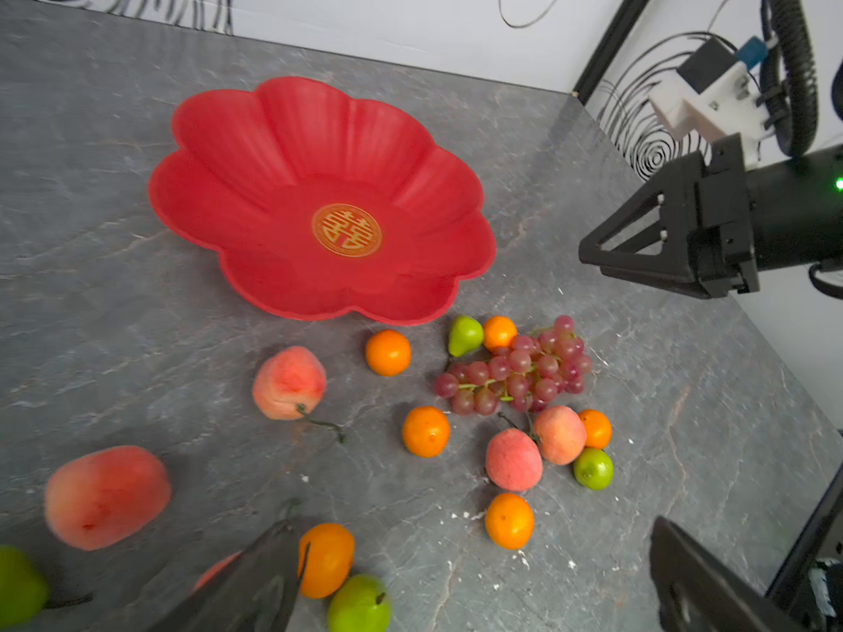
> width of the orange at <509, 514>? [centimetres] Answer in JSON.
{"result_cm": 3.2}
> Do you think the red fruit bowl or the orange at <509, 514> is closer to the camera? Answer in JSON.
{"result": "orange"}
